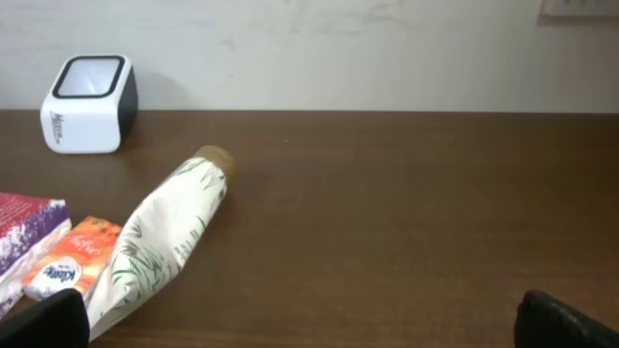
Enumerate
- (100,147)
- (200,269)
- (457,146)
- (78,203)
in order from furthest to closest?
(457,146) → (100,147) → (78,203) → (200,269)

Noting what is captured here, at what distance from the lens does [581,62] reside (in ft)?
1.980

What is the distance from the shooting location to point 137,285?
0.864 ft

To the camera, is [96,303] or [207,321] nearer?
[96,303]

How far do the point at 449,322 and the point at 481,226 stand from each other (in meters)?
0.127

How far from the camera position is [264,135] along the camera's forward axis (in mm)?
555

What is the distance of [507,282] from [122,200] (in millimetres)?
361

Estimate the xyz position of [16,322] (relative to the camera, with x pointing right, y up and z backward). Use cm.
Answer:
(-5.4, -2.7, -7.6)

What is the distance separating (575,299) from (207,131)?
1.446ft

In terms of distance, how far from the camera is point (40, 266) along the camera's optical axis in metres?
0.303

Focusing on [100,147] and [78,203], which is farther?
[100,147]

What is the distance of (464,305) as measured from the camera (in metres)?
0.319

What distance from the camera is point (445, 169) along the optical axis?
19.33 inches

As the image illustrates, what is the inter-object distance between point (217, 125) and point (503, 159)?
0.371m

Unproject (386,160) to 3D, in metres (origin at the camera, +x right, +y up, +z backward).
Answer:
(0.092, 0.017, -0.506)

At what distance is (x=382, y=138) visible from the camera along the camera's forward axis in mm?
554

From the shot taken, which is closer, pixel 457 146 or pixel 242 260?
pixel 242 260

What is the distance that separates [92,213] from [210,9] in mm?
309

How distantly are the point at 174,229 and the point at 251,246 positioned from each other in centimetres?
6.9

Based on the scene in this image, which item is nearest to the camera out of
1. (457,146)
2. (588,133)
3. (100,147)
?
(100,147)

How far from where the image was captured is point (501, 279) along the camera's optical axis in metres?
0.343

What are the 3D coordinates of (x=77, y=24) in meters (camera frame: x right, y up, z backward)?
(-0.317, 0.205, -0.556)

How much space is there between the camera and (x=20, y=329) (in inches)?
2.94
